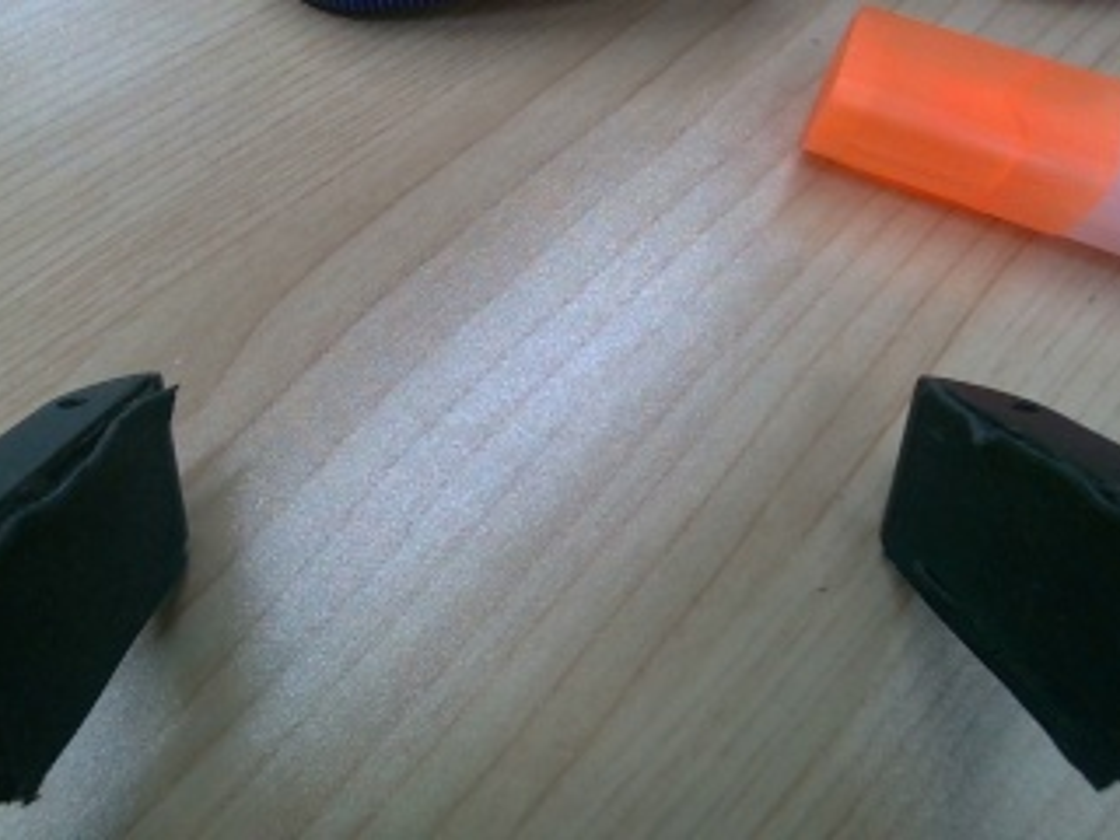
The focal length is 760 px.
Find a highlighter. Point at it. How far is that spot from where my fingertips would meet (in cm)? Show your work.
Where the fingertips would meet: pixel (554, 433), depth ≈ 11.2 cm
Highlighter: pixel (1023, 145), depth ≈ 10.6 cm
Ahead = object depth - fingertip depth = 10.6 - 11.2 = -0.6 cm
Right of the fingertips ≈ 6.6 cm
Down from the fingertips ≈ -4.1 cm
Total distance = sqrt(ahead^2 + right^2 + down^2) = sqrt((-0.6)^2 + 6.6^2 + (-4.1)^2) = 7.8 cm
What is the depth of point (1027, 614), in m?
0.070
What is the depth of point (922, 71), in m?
0.110
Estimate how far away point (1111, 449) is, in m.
0.068
